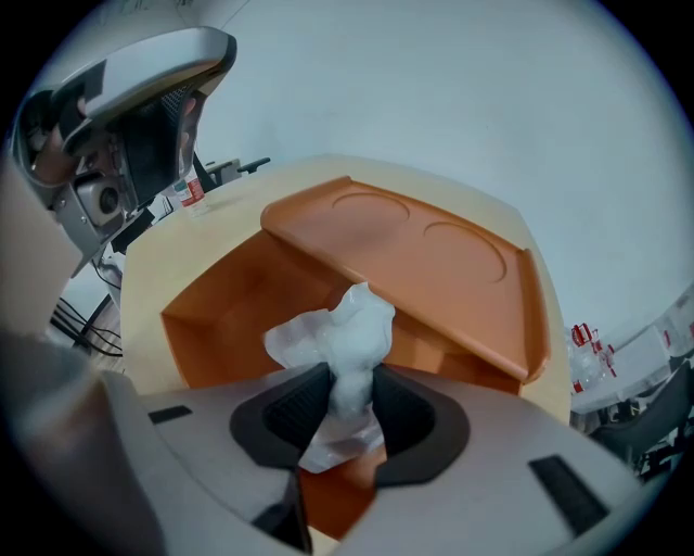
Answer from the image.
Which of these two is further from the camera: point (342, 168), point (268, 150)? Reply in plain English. From the camera's viewpoint, the farther of point (342, 168) and point (268, 150) is point (268, 150).
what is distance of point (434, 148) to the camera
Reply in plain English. From the look of it, point (434, 148) is 56 cm from the camera.
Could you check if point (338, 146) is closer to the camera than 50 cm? No
